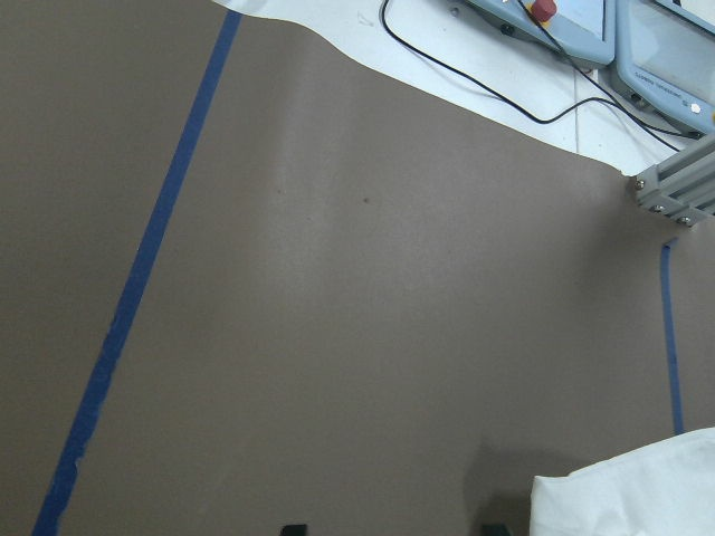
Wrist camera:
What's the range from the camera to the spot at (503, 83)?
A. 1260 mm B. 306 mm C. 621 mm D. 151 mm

C. 621 mm

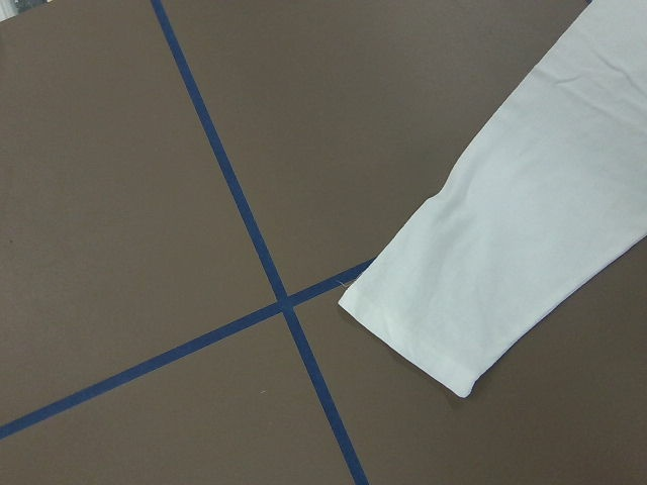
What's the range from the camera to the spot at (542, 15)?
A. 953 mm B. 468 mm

B. 468 mm

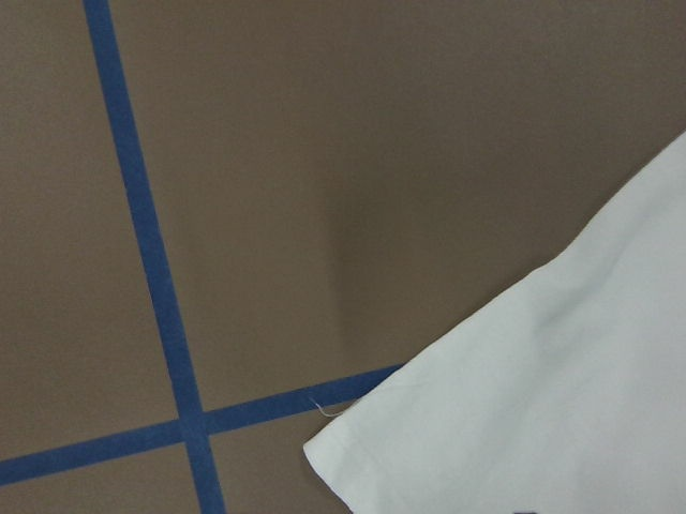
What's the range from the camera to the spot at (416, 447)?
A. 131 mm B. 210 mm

B. 210 mm

